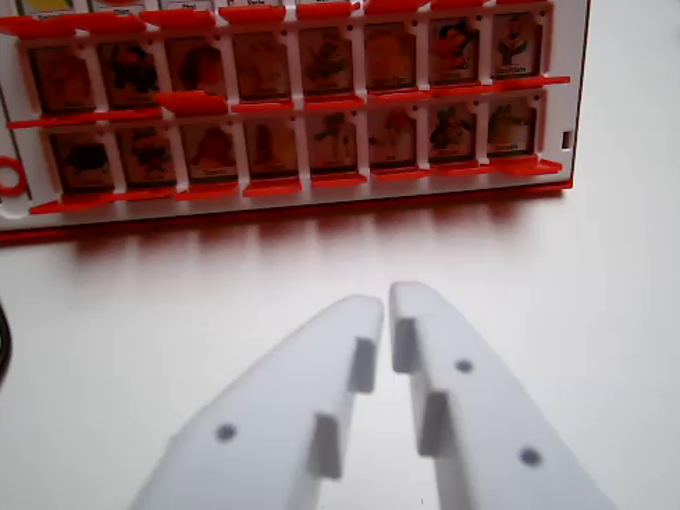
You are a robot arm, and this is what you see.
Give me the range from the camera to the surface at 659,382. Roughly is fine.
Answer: about 22 cm
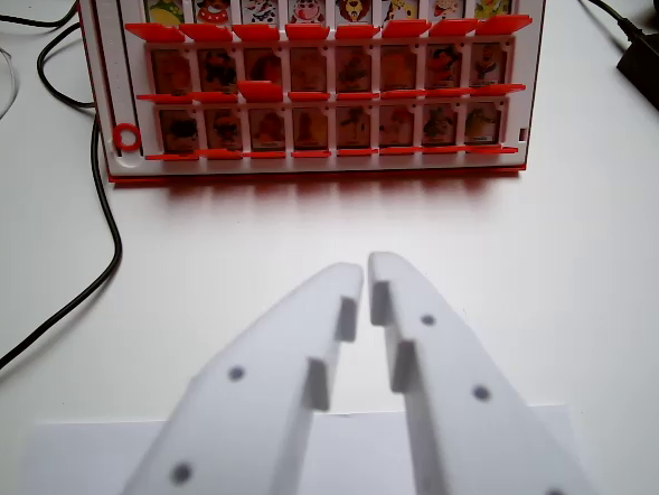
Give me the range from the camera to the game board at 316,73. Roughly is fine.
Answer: about 27 cm
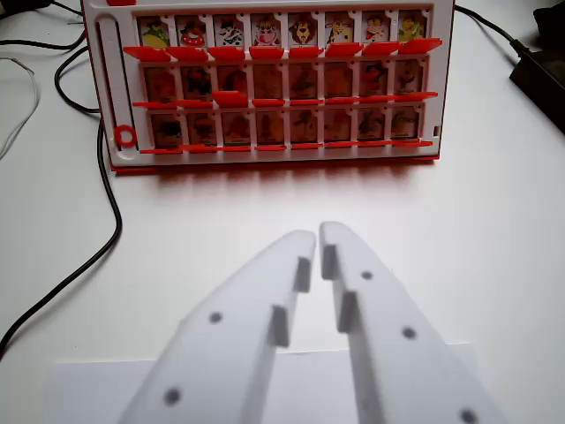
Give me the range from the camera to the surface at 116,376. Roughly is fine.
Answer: about 20 cm
